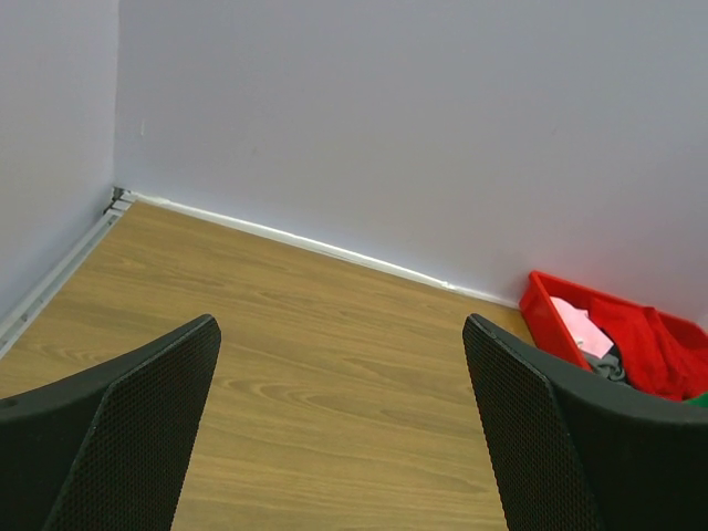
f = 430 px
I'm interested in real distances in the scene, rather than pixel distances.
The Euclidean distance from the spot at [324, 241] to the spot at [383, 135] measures 0.221 m.
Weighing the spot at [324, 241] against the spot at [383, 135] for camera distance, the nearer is the spot at [383, 135].
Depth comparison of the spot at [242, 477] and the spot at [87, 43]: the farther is the spot at [87, 43].
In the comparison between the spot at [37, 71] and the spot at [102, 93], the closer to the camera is the spot at [37, 71].
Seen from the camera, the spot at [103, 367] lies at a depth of 0.098 m.
